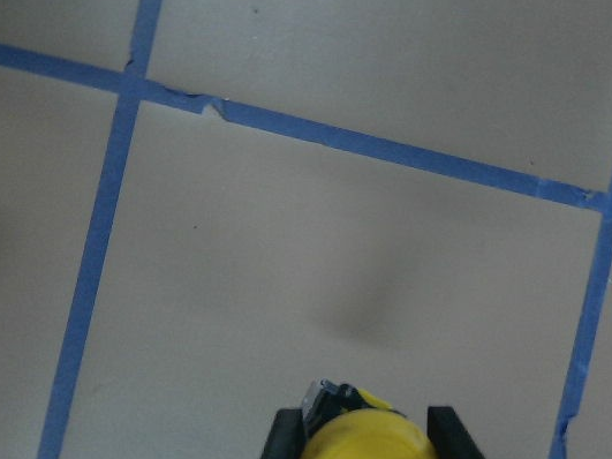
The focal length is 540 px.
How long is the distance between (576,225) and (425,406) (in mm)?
116

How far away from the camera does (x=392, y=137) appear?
0.26 m

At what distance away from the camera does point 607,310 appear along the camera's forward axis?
0.26 m

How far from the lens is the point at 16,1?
262mm

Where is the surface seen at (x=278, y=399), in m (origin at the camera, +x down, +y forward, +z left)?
(0.083, 0.258, 0.013)

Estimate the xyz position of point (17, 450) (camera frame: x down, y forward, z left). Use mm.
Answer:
(106, 257, 138)

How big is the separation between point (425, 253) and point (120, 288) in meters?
0.15

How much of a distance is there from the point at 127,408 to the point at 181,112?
0.14 m

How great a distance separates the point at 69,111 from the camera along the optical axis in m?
0.26

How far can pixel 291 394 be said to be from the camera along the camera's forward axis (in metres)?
0.26

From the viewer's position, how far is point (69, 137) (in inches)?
10.25

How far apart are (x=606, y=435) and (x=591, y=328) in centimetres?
5.4

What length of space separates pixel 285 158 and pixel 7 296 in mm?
148

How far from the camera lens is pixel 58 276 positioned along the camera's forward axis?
25.9 cm

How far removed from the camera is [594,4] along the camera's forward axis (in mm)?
264

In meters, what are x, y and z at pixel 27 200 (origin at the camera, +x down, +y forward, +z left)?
(-0.014, 0.259, 0.133)

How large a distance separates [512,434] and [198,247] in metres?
0.18

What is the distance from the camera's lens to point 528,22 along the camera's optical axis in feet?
0.86
